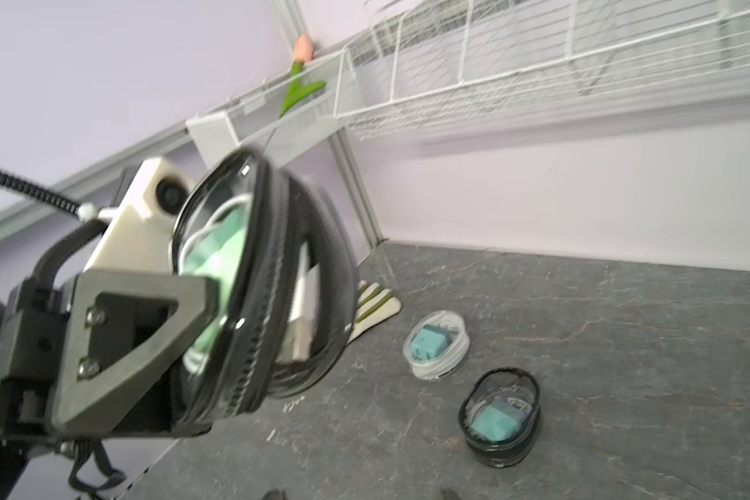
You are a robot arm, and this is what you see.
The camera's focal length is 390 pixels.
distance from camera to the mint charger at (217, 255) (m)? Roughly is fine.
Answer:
From the viewpoint of this photo, the mint charger at (217, 255) is 0.15m away.
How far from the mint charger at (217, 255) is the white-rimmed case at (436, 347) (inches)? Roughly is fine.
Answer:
The straight-line distance between the white-rimmed case at (436, 347) and the mint charger at (217, 255) is 17in.
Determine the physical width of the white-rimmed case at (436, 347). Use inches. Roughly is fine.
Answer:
To grasp the white-rimmed case at (436, 347), the gripper must open about 4in.
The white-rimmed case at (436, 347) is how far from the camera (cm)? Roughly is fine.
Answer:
In this image, the depth of the white-rimmed case at (436, 347) is roughly 54cm.
